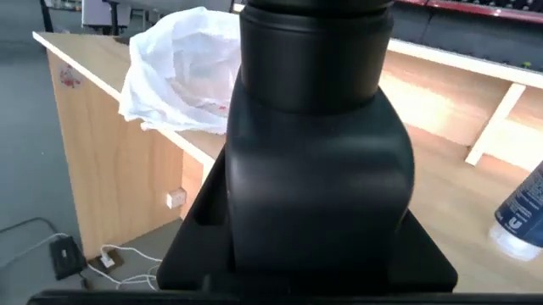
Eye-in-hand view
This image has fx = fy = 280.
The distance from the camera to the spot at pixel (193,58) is 52.5 centimetres.
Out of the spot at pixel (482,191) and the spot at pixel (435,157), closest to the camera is the spot at pixel (482,191).
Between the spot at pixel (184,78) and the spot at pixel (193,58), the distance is 4.2 centimetres.
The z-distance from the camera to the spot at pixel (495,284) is 26.8 centimetres.
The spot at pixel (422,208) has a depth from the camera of 33.7 centimetres.
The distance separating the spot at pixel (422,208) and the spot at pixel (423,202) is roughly 1.4 centimetres.
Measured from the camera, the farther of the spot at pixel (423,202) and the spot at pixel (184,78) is the spot at pixel (184,78).
